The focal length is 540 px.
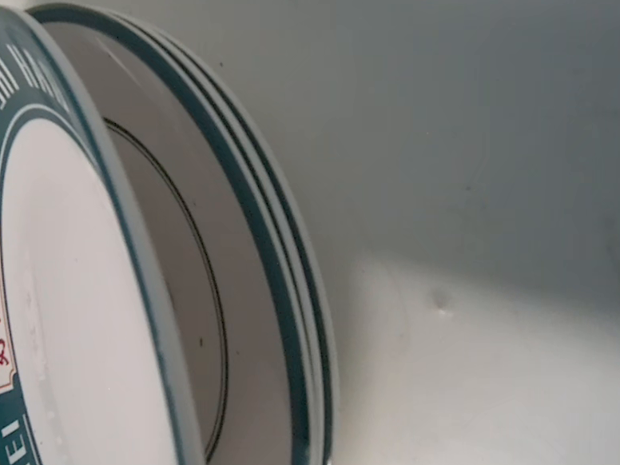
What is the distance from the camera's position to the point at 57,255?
0.518 ft

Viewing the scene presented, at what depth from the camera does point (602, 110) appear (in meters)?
0.099

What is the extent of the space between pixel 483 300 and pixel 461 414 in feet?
0.080

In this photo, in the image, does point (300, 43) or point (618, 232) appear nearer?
point (618, 232)

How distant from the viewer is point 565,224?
0.106 meters

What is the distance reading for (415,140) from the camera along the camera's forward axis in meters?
0.116

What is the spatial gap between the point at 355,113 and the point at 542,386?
0.200 ft

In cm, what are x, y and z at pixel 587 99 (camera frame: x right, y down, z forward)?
(4.4, -2.1, 10.0)

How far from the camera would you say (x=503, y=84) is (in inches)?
4.15

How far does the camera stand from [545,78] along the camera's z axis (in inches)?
4.02

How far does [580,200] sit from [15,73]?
4.75 inches

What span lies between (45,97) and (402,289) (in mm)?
90

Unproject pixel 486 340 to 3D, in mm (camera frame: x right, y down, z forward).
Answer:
(33, 20, 118)

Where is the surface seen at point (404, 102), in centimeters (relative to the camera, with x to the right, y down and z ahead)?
(1.8, -2.4, 11.5)

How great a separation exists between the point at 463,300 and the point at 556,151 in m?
0.032

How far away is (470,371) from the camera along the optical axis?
12.1 cm

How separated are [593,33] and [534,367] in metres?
0.056

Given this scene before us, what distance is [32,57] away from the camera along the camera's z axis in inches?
4.26

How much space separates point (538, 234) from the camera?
0.356ft
